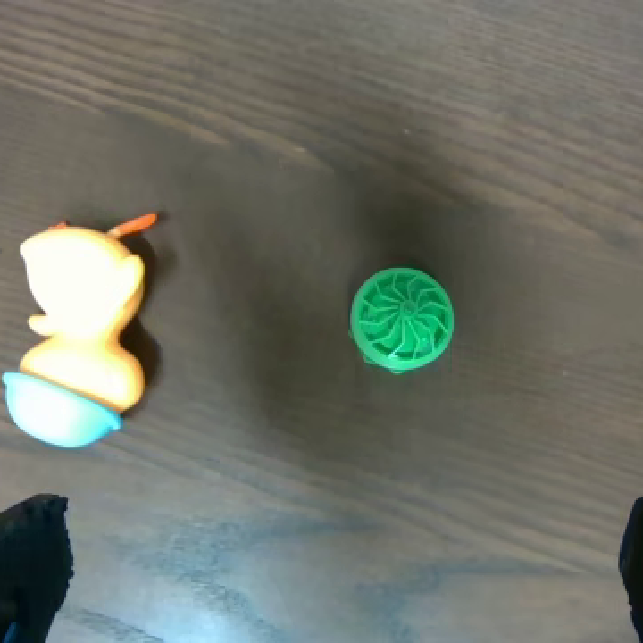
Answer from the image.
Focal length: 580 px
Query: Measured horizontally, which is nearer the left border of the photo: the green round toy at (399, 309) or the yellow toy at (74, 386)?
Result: the yellow toy
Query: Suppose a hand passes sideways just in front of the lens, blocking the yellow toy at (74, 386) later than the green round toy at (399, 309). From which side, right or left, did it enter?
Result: right
